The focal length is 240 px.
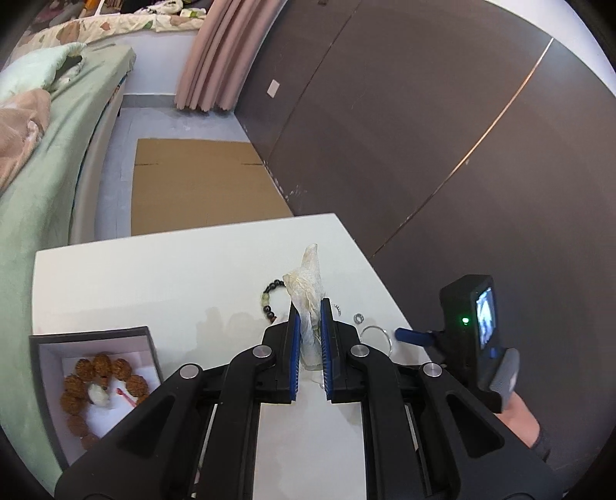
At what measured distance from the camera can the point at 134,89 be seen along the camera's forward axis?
3.080 ft

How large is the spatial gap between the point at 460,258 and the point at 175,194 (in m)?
1.018

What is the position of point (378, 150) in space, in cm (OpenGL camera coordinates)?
(23.0, 31.3, -70.1)

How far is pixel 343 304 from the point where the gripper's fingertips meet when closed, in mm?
171

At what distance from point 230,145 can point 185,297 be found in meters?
1.228

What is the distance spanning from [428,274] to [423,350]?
0.386 metres

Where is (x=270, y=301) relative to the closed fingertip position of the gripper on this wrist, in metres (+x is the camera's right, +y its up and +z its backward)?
(-0.040, -0.025, -0.117)

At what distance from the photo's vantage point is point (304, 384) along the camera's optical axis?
0.671 ft

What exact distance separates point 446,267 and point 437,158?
30.9 centimetres

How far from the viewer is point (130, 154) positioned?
2.702 feet

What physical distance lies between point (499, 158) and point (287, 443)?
695 millimetres

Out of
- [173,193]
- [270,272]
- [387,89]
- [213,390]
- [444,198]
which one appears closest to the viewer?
[213,390]

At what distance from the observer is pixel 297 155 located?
1009 mm

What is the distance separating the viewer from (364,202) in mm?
778

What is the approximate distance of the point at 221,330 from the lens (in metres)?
0.203

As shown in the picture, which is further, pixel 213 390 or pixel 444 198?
pixel 444 198

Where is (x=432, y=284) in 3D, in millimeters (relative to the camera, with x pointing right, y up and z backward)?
(367, -112, -621)

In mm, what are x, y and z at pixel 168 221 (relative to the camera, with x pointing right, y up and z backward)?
(-504, 90, -746)

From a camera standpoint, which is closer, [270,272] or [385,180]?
[270,272]

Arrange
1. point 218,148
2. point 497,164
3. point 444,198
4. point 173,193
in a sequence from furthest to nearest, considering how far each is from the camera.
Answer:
1. point 218,148
2. point 173,193
3. point 444,198
4. point 497,164

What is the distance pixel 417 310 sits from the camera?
0.664 metres

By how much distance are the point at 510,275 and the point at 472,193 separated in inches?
9.44

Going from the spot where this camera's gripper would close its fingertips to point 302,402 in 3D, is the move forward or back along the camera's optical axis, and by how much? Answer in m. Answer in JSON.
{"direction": "forward", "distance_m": 0.061}

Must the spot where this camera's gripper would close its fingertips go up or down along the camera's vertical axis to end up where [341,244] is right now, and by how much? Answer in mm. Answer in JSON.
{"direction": "up", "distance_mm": 38}

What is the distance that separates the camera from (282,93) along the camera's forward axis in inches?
40.80

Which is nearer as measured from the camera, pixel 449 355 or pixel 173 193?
pixel 449 355

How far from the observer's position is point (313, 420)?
7.18 inches
